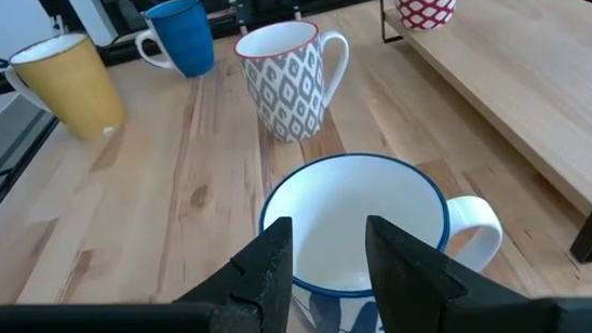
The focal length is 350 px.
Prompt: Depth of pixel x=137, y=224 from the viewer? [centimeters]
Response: 33.8 centimeters.

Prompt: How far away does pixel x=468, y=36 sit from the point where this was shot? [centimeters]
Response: 39.4 centimeters.

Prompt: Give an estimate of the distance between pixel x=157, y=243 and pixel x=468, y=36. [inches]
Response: 15.5 inches.

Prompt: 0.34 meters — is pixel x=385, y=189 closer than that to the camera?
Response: Yep.

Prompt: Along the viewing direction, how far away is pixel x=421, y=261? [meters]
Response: 0.075 meters.

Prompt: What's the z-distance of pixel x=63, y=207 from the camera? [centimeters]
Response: 38.2 centimeters.

